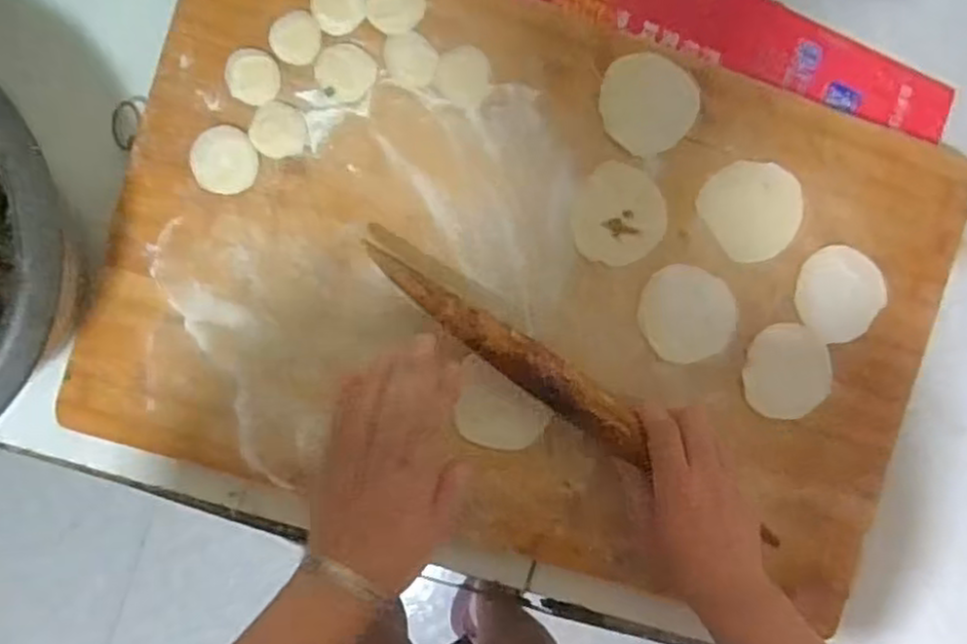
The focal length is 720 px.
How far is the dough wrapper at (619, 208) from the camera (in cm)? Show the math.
Edge pixels: (615, 160), (615, 267)
Physical size: about 7.5 cm
Size in pixels = 267 - 160 = 107 px
Distance = focal length * physical size / size in pixels = 720 * 7.5 / 107 = 50.5 cm
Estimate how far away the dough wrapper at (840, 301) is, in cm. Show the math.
Edge pixels: (840, 244), (840, 344)
Physical size: about 7.2 cm
Size in pixels = 344 - 244 = 100 px
Distance = focal length * physical size / size in pixels = 720 * 7.2 / 100 = 51.8 cm
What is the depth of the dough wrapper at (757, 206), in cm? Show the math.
Edge pixels: (696, 209), (804, 209)
Physical size: about 7.7 cm
Size in pixels = 804 - 696 = 108 px
Distance = focal length * physical size / size in pixels = 720 * 7.7 / 108 = 51.3 cm
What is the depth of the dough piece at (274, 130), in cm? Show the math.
Edge pixels: (247, 131), (308, 131)
Physical size: about 4.0 cm
Size in pixels = 308 - 247 = 61 px
Distance = focal length * physical size / size in pixels = 720 * 4.0 / 61 = 47.2 cm
